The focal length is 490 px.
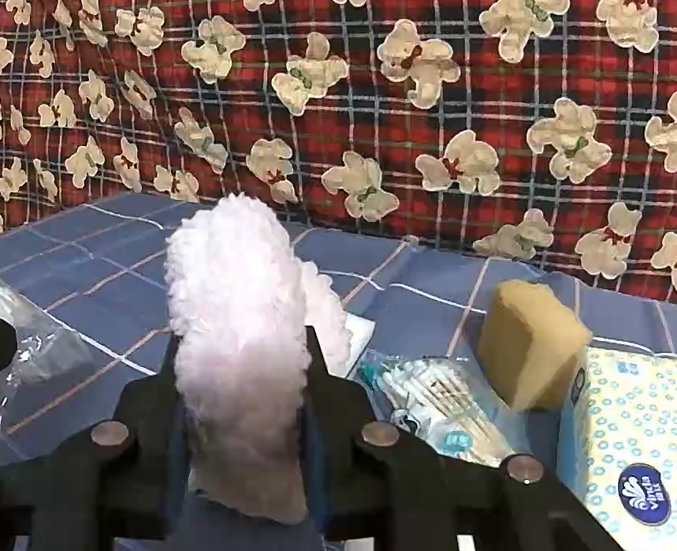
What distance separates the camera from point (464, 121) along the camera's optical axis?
393 millimetres

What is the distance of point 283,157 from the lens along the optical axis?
0.476 m

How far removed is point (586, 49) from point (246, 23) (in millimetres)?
315

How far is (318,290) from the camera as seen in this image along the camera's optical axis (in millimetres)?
119

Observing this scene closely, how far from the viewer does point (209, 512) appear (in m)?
0.189

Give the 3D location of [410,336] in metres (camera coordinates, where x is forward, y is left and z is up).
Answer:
(0.332, -0.050, -0.042)

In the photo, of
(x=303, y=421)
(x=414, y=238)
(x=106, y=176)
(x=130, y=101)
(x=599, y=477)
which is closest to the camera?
(x=303, y=421)

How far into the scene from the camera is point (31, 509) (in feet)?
0.194

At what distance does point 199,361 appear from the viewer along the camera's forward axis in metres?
0.091

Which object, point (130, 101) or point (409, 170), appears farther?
point (130, 101)

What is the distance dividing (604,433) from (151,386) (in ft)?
0.585

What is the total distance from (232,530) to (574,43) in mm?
400

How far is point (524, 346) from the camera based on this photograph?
25.2 centimetres

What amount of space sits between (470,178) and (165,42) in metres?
0.346

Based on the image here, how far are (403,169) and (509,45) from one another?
0.149 meters

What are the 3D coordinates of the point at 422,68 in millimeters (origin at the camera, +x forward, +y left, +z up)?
(384, -77, 172)

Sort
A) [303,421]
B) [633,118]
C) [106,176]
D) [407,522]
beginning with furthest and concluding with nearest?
[106,176], [633,118], [303,421], [407,522]

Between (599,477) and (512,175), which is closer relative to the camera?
(599,477)

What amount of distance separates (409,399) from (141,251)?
0.297 metres

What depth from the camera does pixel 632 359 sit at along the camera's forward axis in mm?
219

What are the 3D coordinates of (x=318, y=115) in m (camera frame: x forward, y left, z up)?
(0.434, 0.016, 0.147)

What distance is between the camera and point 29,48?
22.75 inches

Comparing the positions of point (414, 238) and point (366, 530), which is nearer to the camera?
point (366, 530)
